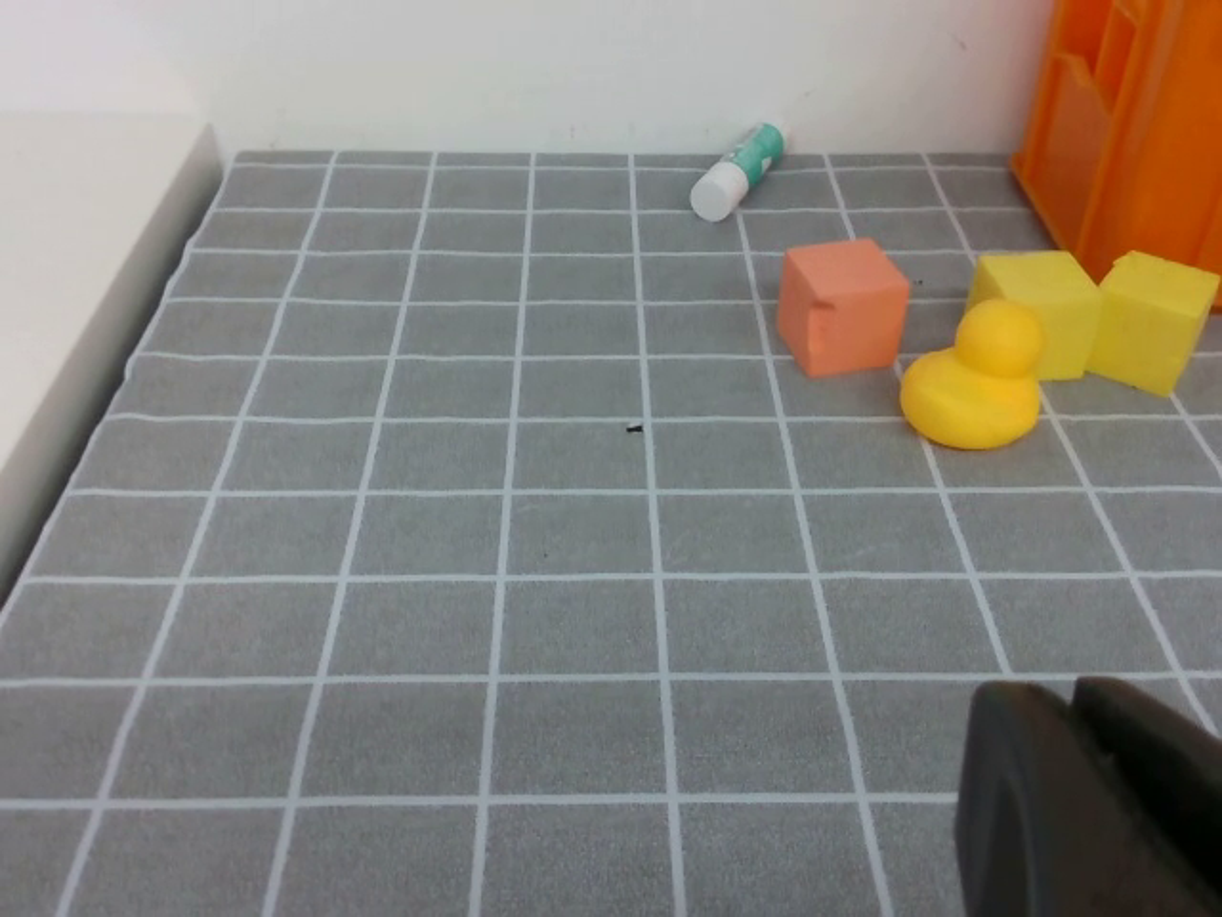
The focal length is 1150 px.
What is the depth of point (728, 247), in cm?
52.4
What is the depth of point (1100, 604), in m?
0.359
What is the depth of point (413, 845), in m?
0.295
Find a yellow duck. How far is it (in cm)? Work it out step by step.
Pixel: (969, 396)
Endpoints: (972, 308), (972, 447)
Apparent size = 447 - 308 = 139 px
Actual size ≈ 5.1 cm
Depth = focal length * actual size / apparent size = 1150 * 5.1 / 139 = 42.2 cm
